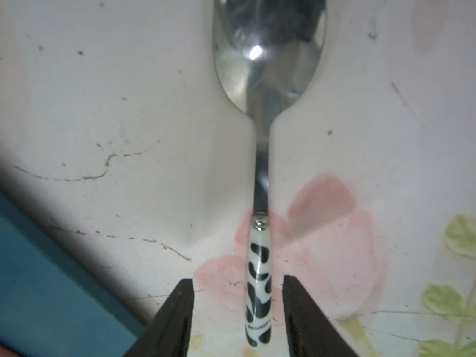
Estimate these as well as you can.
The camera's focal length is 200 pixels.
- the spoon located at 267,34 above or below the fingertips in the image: above
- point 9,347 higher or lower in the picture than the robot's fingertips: lower
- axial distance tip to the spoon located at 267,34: 1.6 cm
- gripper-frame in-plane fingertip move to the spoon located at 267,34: right: 1.0 cm and up: 9.7 cm
